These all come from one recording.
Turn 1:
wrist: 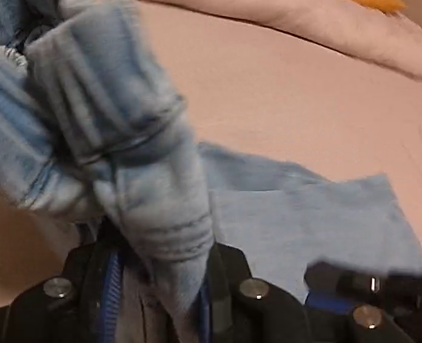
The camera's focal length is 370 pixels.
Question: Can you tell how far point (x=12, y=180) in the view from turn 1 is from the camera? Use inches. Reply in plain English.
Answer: 3.4 inches, roughly.

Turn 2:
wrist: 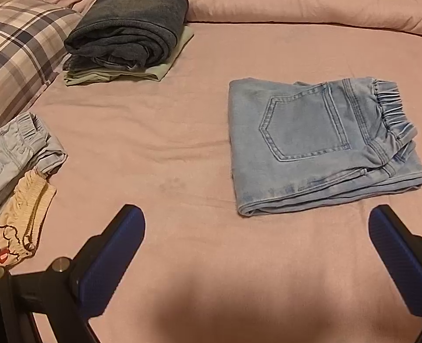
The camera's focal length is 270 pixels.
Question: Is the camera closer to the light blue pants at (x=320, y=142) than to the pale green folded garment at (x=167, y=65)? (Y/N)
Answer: Y

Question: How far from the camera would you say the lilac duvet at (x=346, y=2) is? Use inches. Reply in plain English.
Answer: 17.4 inches from the camera.

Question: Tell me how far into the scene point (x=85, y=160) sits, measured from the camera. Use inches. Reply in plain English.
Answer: That's 13.7 inches.

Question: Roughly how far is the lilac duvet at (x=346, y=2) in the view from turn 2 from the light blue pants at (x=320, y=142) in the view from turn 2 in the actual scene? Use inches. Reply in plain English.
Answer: Straight line: 15.9 inches.

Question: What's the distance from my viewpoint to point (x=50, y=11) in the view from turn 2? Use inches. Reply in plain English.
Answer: It's about 18.7 inches away.

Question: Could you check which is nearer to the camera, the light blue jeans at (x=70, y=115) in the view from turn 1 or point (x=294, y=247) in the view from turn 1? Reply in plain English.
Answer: The light blue jeans at (x=70, y=115) in the view from turn 1, it seems.

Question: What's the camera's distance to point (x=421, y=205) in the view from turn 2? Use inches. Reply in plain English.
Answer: Roughly 9.1 inches from the viewpoint.

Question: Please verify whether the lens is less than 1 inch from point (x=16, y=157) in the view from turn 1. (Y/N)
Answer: N

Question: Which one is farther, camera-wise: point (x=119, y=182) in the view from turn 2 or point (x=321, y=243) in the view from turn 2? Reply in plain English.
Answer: I'd go with point (x=119, y=182) in the view from turn 2.

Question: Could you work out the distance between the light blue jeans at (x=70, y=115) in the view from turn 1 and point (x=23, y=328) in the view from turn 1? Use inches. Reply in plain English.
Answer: About 2.0 inches, straight-line.

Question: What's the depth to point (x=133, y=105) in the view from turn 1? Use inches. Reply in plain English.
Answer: 3.2 inches.

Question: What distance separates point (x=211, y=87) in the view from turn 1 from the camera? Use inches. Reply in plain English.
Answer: 16.1 inches or so.

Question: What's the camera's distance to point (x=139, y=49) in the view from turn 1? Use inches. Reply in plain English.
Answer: I'd say 3.1 inches.

